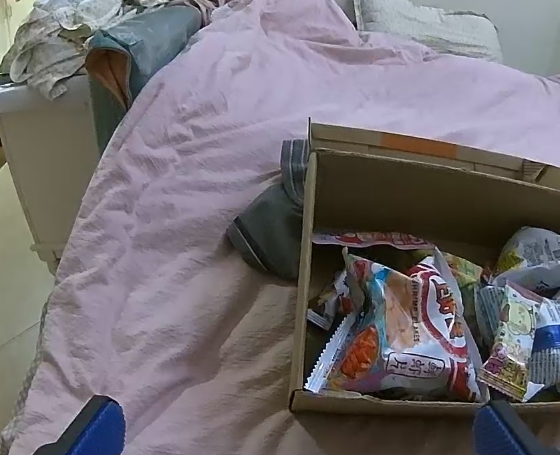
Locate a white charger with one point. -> There isn't a white charger in this view.
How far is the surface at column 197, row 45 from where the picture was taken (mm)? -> around 620 mm
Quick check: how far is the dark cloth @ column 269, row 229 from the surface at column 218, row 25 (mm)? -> around 514 mm
